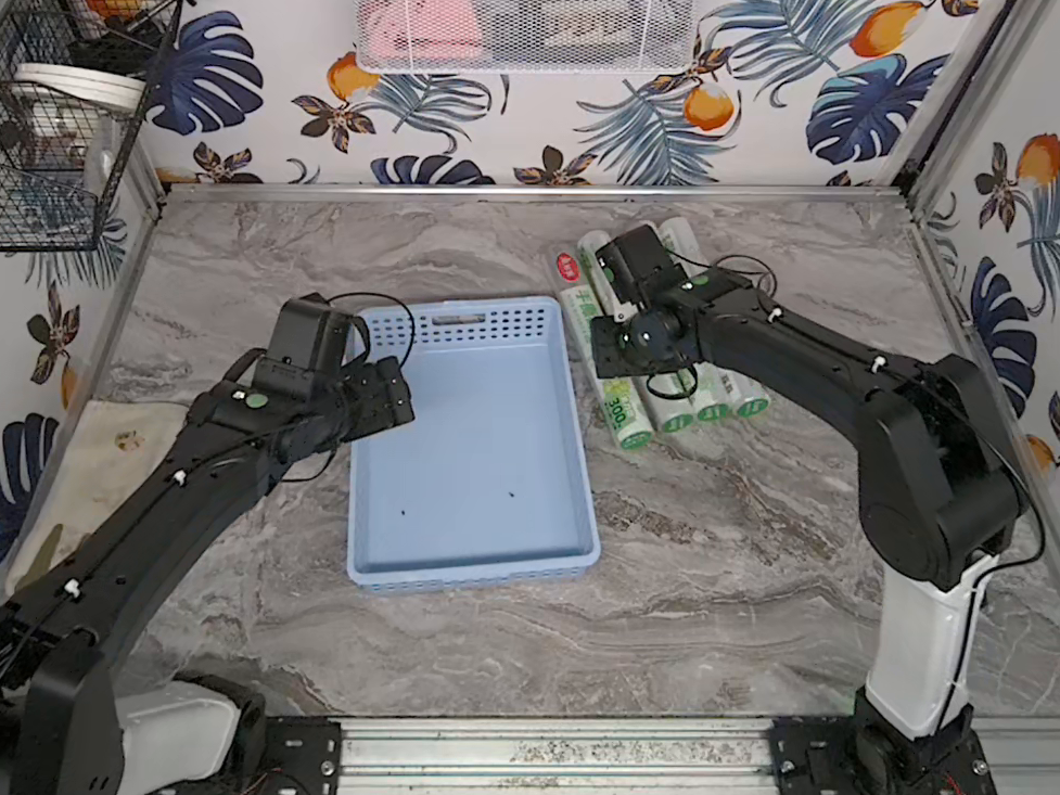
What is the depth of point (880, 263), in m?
1.159
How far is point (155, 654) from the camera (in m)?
0.824
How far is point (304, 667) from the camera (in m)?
0.817
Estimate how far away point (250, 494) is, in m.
0.572
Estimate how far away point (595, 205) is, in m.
1.231
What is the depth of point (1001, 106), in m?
1.089
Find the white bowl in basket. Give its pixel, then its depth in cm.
(118, 91), 82.6 cm
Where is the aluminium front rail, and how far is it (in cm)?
(401, 768), 77.1 cm
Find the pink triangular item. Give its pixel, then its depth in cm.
(443, 22), 88.8 cm
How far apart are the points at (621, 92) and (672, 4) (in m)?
0.216
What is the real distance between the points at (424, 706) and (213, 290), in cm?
61.6
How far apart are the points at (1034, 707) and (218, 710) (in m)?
0.767
